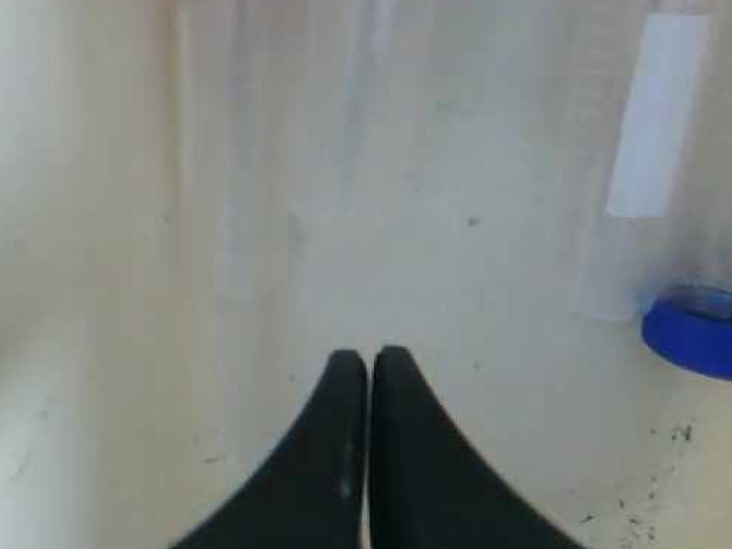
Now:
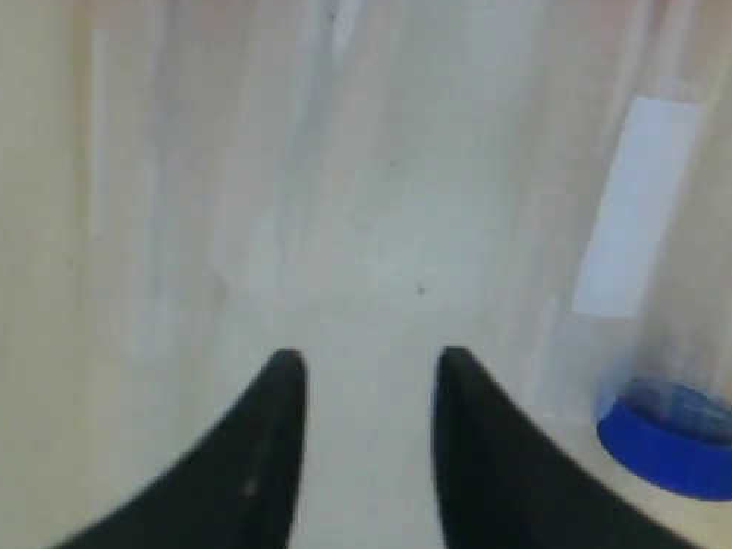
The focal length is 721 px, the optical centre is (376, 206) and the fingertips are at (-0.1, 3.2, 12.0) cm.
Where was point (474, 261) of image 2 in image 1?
[519, 186]
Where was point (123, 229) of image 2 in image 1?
[211, 185]
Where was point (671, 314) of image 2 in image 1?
[698, 210]
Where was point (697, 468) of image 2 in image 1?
out of view
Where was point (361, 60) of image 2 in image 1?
[405, 21]
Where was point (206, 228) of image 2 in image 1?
[280, 178]
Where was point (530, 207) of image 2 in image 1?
[564, 130]
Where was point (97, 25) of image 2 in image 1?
[182, 6]
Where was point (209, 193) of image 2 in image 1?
[281, 146]
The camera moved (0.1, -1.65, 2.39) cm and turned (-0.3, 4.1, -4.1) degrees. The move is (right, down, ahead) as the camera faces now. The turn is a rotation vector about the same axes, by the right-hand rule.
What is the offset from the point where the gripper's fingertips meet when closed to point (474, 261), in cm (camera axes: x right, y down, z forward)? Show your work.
Same point in image 1: (519, 186)
Lens distortion: small
With the camera's turn undone = (519, 186) rotated by (0.3, -4.1, 4.1) degrees = (467, 191)
Disparity in y = 191 - 261 = -70 px
Pixels from centre = 191 - 206 = -15 px
Depth = (focal length * move down - pixels from centre * move ahead) / disparity = (721 * (-1.65) - (-15) * 2.39) / (-70) = (-1189.65 - (-35.85)) / (-70) = -1153.8 / (-70) = 16.5 cm
Right of the camera = (x - centre x) * depth / focal length = (474 - 376) * 16.5 / 721 = 2.2 cm
Down from the camera = (y - centre y) * depth / focal length = (261 - 206) * 16.5 / 721 = 1.3 cm
From the fingertips = (right, down, depth) - fingertips = (2.2, 1.3, 16.5) - (-0.1, 3.2, 12.0) = (2.3, -1.9, 4.5) cm
Is that point where the fingertips would close? no
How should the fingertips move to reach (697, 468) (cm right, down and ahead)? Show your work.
Same point in image 1: out of view, so can't triangulate
Depth by eye ~ 15.5 cm
Right of the camera = (x - centre x) * depth / focal length = (697 - 376) * 15.5 / 721 = 6.9 cm
Down from the camera = (y - centre y) * depth / focal length = (468 - 206) * 15.5 / 721 = 5.6 cm
From the fingertips = (right, down, depth) - fingertips = (6.9, 5.6, 15.5) - (-0.1, 3.2, 12.0) = (7.0, 2.4, 3.5) cm
Is that point where the fingertips would close? no
